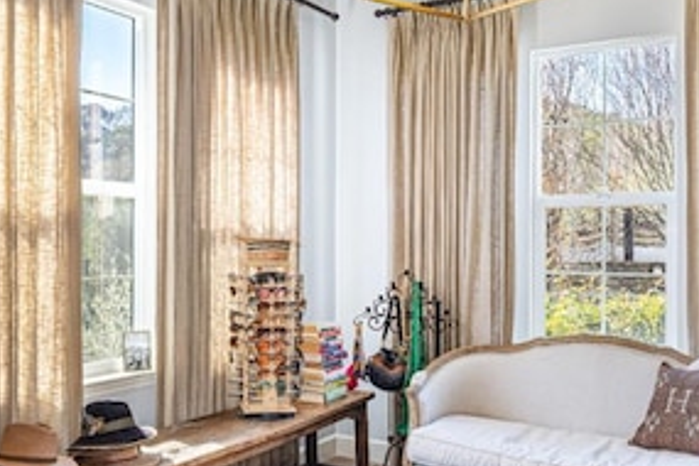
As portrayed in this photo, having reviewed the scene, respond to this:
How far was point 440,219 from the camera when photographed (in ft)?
14.4

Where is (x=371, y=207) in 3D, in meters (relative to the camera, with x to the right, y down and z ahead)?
(0.12, -0.15, 4.77)

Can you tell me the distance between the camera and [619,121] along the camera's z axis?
416cm

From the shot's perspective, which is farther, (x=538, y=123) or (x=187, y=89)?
(x=538, y=123)

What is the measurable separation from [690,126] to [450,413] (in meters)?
1.71

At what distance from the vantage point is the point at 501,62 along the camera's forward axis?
4261mm

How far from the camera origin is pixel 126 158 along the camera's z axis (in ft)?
11.3

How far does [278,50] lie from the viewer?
13.7 feet

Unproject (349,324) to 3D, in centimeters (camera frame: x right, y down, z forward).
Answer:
(-1, 54, 484)

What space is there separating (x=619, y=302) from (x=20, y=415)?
9.31 feet

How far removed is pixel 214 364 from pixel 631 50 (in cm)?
253

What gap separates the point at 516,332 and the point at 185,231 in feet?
5.94

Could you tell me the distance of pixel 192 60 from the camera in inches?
142

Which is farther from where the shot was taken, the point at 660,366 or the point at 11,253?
the point at 660,366

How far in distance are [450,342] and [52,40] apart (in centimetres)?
252

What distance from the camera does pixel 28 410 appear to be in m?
2.74

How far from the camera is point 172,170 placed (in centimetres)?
348

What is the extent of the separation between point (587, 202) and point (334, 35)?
1763 mm

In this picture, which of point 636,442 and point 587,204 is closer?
point 636,442

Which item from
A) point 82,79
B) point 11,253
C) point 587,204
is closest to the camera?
point 11,253

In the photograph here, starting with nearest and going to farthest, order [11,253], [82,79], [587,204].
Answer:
[11,253]
[82,79]
[587,204]

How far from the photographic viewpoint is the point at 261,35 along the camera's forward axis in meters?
4.06

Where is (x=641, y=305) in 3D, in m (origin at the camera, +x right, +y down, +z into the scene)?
(1.41, 0.35, 4.08)
